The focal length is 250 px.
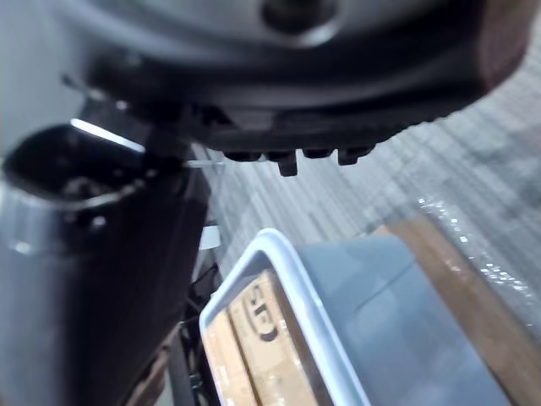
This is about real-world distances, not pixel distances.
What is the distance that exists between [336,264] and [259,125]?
282mm

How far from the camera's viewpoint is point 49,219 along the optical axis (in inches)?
1.82

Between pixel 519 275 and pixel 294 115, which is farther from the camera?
pixel 519 275

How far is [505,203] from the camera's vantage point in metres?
0.56

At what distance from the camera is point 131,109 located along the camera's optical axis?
0.169 ft

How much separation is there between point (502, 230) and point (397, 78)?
0.71 meters

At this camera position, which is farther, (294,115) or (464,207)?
(464,207)

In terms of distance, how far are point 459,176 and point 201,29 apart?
0.74 metres

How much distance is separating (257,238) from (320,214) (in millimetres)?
732

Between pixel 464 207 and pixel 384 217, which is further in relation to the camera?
pixel 384 217

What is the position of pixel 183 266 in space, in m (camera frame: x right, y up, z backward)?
(-0.025, -0.016, -0.070)

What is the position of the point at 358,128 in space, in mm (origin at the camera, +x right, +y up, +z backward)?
(20, 19, -63)

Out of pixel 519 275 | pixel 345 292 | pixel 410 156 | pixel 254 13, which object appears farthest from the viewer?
pixel 410 156

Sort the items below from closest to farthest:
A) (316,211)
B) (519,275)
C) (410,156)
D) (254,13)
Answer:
(254,13) < (519,275) < (410,156) < (316,211)

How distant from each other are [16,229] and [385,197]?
2.731ft

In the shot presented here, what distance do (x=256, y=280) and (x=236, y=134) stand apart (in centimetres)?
28.1

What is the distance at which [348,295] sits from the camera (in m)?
0.30

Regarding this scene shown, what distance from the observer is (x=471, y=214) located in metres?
0.62

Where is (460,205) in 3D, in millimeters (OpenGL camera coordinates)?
(452, 7, -632)

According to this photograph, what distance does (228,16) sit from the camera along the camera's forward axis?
1.61 inches

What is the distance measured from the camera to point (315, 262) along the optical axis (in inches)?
11.66

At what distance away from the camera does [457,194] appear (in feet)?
2.08

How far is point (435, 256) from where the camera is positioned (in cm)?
55.9
